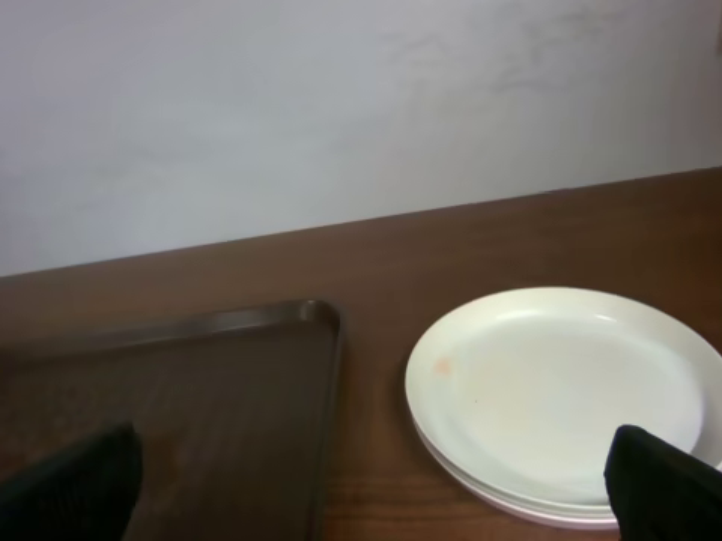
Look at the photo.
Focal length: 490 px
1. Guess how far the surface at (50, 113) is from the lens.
598 mm.
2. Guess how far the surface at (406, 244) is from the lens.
547 mm.
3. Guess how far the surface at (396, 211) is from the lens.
628 mm.
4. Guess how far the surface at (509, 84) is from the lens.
540 mm.
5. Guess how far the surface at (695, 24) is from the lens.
494 mm.
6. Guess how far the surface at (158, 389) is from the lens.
406 mm.
